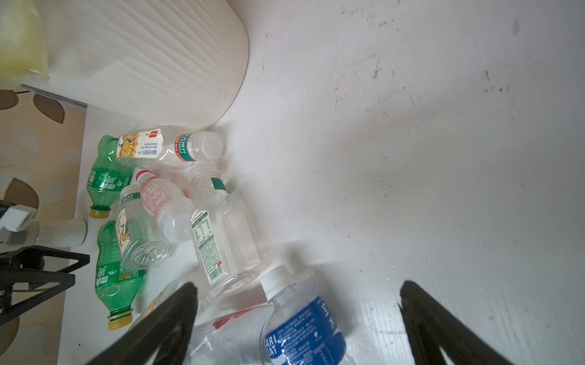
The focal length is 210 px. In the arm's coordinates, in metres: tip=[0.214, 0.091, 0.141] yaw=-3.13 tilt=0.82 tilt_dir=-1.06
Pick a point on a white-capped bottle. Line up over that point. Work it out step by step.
White-capped bottle: at (165, 146)
Where the gripper would land: (357, 258)
Gap right in the picture ≈ -0.262 m
Gap up in the picture ≈ 0.141 m
Picture right, in the arm's axes = (cos(yaw), sin(yaw)) = (cos(-3.13), sin(-3.13)) = (-1.000, -0.012)
Picture up, in the arm's axes = (-sin(yaw), cos(yaw)) = (0.012, -1.000)
Move = gap right × picture right + gap up × picture up = -0.262 × (-1.000, -0.012) + 0.141 × (0.012, -1.000) = (0.264, -0.138) m
Goal = tip + move = (0.214, 0.091) + (0.264, -0.138) = (0.478, -0.047) m
Distance to move = √(0.264² + (-0.138)²) = 0.298 m
Lined up already (within 0.02 m)? 0.298 ≥ 0.02, so no
